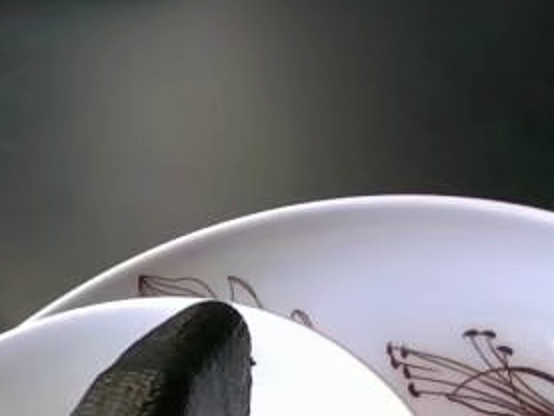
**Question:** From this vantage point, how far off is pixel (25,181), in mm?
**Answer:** 302

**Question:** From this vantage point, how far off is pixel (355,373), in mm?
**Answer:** 133

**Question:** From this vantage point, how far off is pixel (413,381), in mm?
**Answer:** 170

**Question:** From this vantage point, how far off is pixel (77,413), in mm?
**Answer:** 74

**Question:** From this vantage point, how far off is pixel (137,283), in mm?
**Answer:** 187

